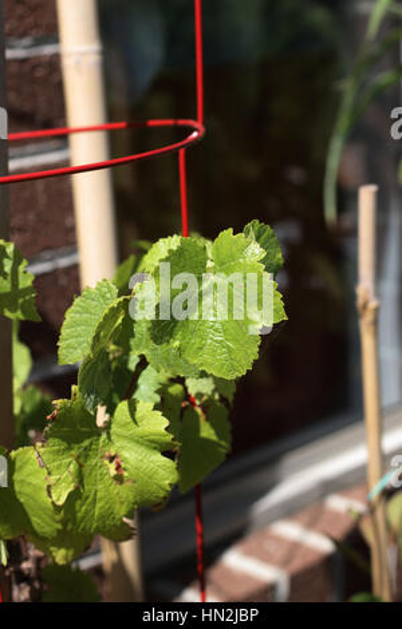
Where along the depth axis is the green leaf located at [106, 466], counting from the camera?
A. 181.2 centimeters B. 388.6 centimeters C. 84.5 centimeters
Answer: C
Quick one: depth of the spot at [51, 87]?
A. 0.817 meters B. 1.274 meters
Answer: B
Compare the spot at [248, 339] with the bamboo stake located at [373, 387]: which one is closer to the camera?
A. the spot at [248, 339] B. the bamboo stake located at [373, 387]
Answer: A
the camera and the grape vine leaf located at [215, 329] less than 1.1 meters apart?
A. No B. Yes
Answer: B
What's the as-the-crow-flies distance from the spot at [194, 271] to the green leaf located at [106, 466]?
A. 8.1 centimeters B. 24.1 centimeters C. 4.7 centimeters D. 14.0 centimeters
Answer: D
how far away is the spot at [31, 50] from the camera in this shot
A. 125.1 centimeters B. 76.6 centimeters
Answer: A
